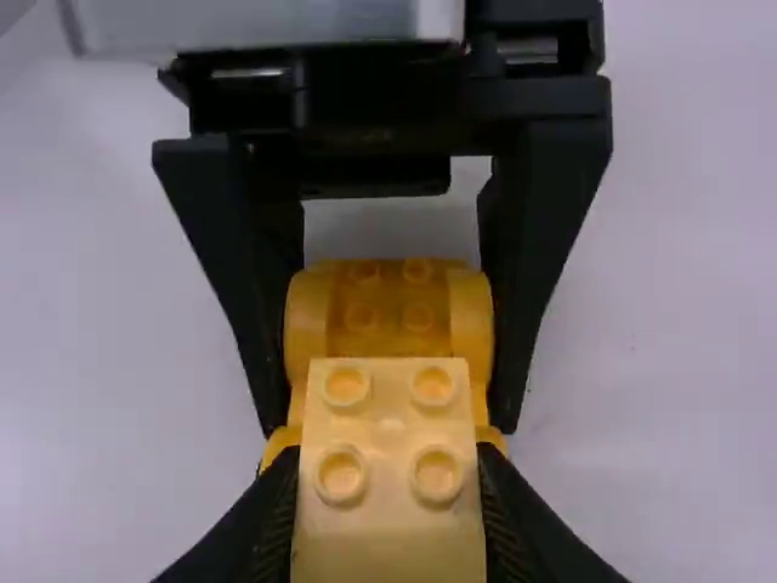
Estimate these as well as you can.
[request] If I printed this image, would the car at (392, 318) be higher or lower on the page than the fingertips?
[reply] Higher
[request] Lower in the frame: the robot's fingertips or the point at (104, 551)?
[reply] The point at (104, 551)
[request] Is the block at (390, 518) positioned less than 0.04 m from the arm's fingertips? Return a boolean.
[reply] True
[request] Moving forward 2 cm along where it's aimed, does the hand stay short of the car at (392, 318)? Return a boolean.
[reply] True
